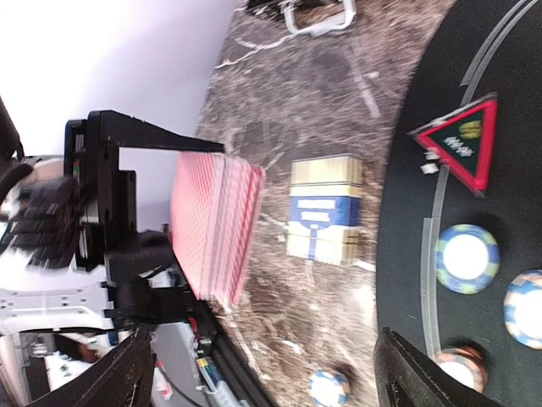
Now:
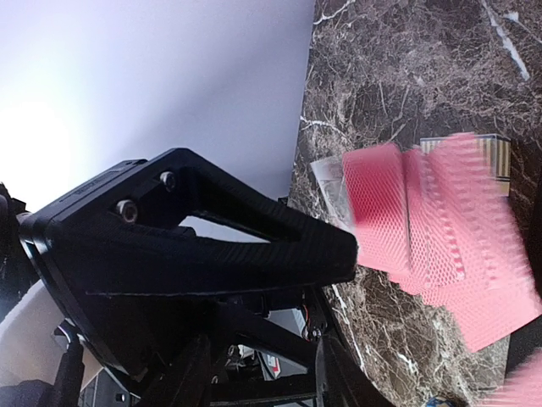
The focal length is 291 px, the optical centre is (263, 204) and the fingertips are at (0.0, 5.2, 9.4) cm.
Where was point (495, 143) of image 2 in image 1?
[346, 159]
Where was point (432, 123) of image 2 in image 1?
[303, 151]
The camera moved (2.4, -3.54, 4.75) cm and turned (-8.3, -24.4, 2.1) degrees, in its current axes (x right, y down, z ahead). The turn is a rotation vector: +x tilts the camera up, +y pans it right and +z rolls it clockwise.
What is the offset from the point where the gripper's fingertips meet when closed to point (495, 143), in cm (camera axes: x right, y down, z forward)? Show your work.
Same point in image 1: (346, 159)
Lens distortion: too large to triangulate
Depth: about 12.4 cm
Right of the camera: about 13.0 cm
Down from the camera: about -3.4 cm
From the fingertips = (right, down, depth) - fingertips = (13.0, -3.4, 12.4) - (0.0, 5.2, 9.4) = (13.0, -8.6, 3.0) cm
Between the fingers? no
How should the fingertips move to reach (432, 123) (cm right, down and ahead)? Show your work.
Same point in image 1: (303, 151)
Lens distortion: too large to triangulate
Depth: about 19.1 cm
Right of the camera: about 12.9 cm
Down from the camera: about -6.2 cm
From the fingertips = (right, down, depth) - fingertips = (12.9, -6.2, 19.1) - (0.0, 5.2, 9.4) = (12.9, -11.4, 9.7) cm
Between the fingers? no
